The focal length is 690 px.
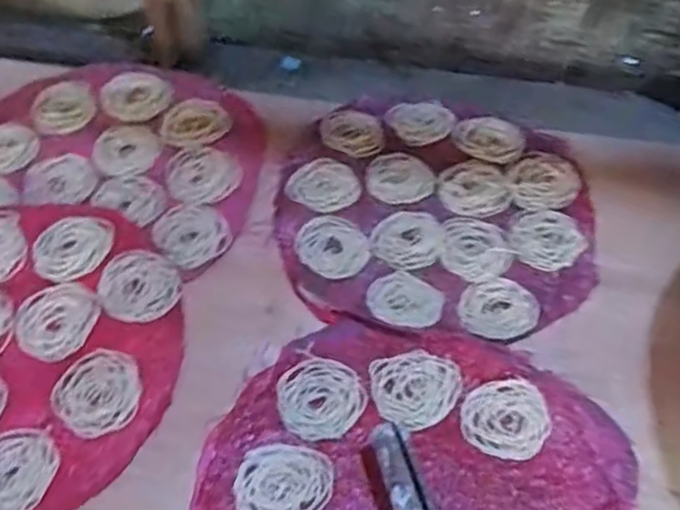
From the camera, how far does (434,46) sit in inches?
39.51

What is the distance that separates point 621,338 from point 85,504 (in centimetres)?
54.2

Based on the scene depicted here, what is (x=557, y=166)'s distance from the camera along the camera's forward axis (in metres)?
0.811

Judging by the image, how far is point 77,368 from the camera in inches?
25.82

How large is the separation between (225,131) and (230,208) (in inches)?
4.51

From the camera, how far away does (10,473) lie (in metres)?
0.606

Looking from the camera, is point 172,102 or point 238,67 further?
point 238,67

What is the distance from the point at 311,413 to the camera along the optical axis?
0.636 meters

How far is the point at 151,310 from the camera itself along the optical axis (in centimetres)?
69.4

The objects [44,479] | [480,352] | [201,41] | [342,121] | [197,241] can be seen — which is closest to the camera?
[44,479]

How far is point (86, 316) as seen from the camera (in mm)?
686

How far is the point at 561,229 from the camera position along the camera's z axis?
76.4 centimetres

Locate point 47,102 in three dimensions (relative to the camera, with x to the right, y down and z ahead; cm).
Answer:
(-36.5, -19.0, 85.1)

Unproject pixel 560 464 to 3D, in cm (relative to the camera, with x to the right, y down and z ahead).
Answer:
(20.0, 19.0, 62.0)

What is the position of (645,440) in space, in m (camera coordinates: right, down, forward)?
(0.287, 0.174, 0.644)

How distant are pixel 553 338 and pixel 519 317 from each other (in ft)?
0.131

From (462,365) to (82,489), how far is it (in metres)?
0.368

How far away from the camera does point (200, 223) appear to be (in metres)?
0.754

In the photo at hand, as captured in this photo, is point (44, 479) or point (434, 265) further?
point (434, 265)

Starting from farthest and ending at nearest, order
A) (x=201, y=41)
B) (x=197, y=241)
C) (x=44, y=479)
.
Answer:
(x=201, y=41), (x=197, y=241), (x=44, y=479)

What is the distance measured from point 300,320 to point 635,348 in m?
0.342

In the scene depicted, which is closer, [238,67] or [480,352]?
[480,352]

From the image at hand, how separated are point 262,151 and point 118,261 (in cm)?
21.7
